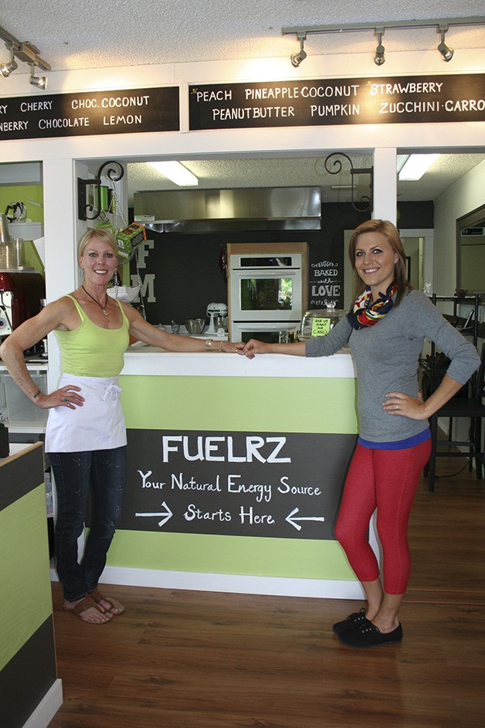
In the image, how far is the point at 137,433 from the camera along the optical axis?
9.97 feet

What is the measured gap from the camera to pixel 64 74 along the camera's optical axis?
3078 millimetres

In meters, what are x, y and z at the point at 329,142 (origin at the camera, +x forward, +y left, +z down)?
(2.93, -0.41, -1.03)

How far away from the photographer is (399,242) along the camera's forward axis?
92.7 inches

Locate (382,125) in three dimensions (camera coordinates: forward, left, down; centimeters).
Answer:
(290, -65, -110)

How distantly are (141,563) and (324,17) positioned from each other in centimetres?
259

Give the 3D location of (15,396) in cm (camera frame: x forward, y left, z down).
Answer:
(337, 122, 18)

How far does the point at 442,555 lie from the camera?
3.47 meters

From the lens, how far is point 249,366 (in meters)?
2.91

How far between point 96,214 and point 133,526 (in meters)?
1.57

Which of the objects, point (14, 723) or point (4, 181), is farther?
point (4, 181)

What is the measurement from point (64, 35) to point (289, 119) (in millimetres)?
1057

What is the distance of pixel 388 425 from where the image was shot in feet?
7.60

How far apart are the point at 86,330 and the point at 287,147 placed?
1.30 metres

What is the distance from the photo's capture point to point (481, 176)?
5.71 m

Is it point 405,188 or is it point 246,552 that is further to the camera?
point 405,188

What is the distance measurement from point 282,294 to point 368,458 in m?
4.06

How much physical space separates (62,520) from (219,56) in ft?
7.33

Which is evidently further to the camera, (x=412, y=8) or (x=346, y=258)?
(x=346, y=258)

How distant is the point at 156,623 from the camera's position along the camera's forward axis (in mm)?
2713

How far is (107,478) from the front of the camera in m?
2.74

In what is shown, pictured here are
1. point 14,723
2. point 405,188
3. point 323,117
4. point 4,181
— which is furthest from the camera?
point 405,188

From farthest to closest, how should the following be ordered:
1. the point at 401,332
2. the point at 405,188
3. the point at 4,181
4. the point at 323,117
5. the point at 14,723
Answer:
the point at 405,188 > the point at 4,181 > the point at 323,117 > the point at 401,332 > the point at 14,723
